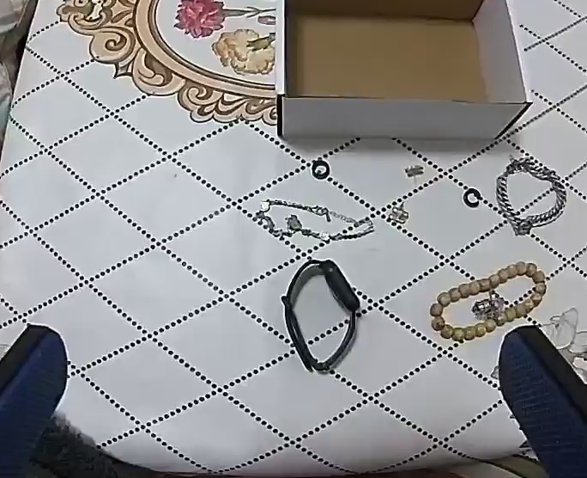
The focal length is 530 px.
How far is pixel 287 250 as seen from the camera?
0.379 metres

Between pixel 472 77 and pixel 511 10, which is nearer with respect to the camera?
pixel 511 10

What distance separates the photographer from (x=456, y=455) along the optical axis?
0.354m

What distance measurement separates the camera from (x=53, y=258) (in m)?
0.372

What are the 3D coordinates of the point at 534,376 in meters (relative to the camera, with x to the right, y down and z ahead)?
(0.049, 0.029, 0.097)

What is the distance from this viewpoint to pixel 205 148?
392 mm

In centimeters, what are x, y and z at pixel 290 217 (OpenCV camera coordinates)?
(-0.2, -1.5, 38.0)

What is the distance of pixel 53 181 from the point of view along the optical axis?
0.383 meters

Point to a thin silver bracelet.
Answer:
(318, 221)

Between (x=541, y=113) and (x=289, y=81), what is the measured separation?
217 millimetres

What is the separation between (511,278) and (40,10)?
468 mm

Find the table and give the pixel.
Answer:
[121, 279]

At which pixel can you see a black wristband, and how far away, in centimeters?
(320, 315), 37.1 centimeters

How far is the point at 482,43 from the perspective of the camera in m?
0.406

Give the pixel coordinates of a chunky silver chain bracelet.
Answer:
(530, 195)

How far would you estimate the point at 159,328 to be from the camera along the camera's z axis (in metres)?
0.366

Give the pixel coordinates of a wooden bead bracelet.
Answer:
[487, 305]

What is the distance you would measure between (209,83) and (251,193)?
97 mm

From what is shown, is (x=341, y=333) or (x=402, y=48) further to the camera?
(x=402, y=48)

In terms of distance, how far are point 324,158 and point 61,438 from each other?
280mm

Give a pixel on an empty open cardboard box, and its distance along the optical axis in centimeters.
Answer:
[400, 52], 40.9 centimeters

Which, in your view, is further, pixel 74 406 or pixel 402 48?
pixel 402 48

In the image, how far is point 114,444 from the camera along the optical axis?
0.348 metres
